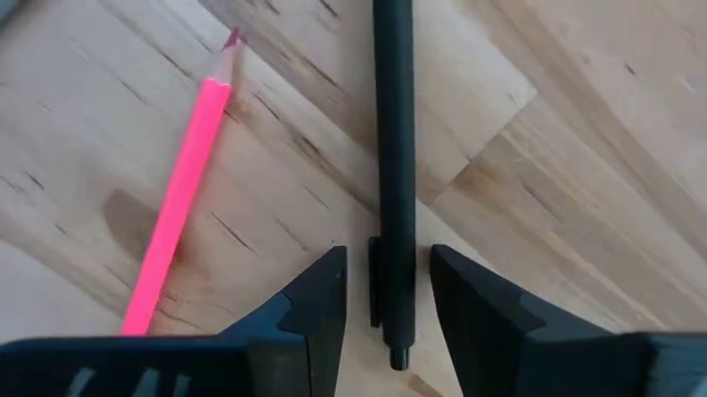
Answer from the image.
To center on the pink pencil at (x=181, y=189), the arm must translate left.
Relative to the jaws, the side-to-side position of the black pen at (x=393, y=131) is 0.2 centimeters left.
